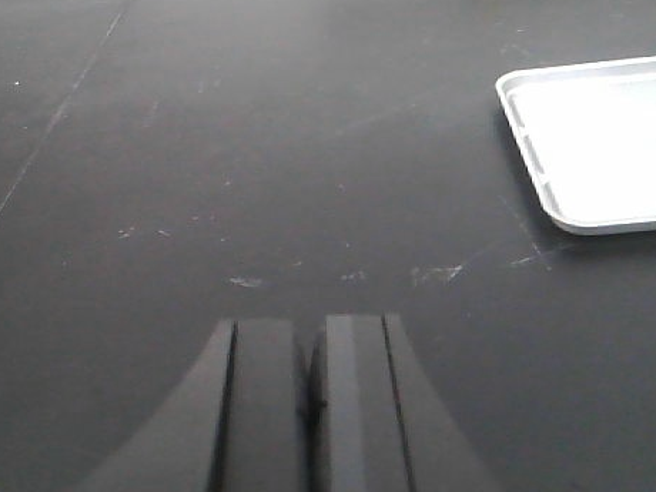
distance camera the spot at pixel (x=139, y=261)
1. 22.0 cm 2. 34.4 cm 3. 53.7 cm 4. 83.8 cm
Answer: 2
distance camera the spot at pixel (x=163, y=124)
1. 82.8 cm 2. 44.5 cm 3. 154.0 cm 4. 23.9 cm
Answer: 2
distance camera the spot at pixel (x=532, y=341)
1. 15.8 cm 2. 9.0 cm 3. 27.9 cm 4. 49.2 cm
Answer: 3
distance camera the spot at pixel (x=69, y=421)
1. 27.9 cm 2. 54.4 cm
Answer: 1
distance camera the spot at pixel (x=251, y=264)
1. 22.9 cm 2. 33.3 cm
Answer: 2
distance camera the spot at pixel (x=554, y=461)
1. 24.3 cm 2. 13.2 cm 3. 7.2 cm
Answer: 1
